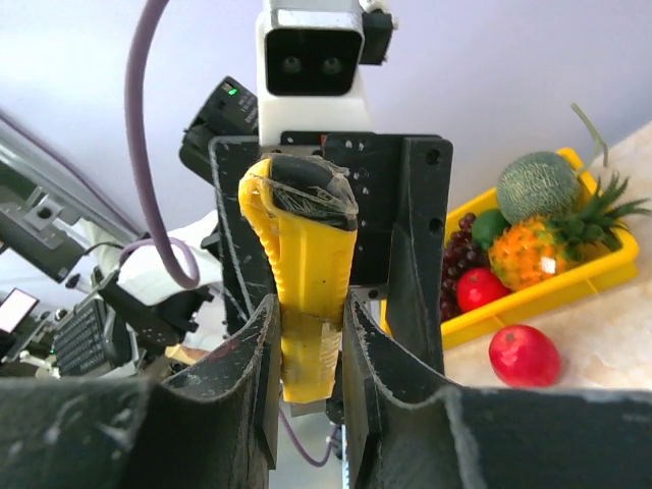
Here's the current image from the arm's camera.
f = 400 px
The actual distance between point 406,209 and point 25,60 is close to 28.4 in.
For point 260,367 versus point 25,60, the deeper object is point 25,60.
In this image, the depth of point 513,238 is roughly 20.7 in.
